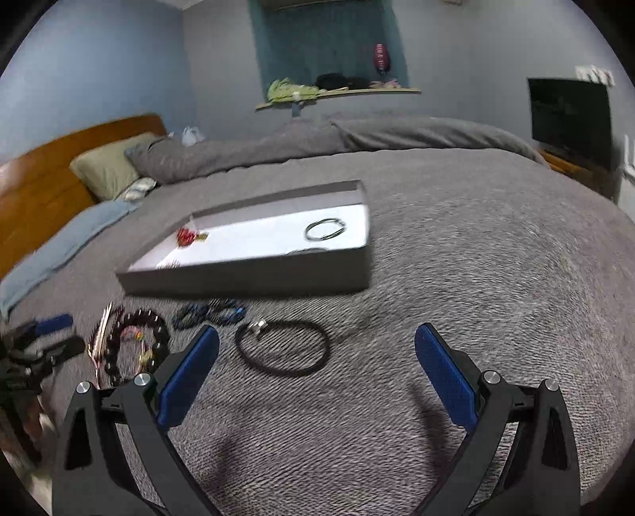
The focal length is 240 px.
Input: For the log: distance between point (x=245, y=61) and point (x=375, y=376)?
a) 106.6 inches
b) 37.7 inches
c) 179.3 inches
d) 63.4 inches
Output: a
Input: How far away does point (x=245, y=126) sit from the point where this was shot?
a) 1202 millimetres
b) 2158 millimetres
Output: b
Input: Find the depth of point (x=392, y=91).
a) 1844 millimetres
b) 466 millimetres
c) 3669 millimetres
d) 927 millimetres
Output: a
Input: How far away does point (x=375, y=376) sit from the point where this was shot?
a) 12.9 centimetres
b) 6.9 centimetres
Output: a
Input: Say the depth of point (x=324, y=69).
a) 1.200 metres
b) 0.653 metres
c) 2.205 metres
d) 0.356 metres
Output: c
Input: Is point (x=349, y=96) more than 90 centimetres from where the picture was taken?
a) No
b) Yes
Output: b
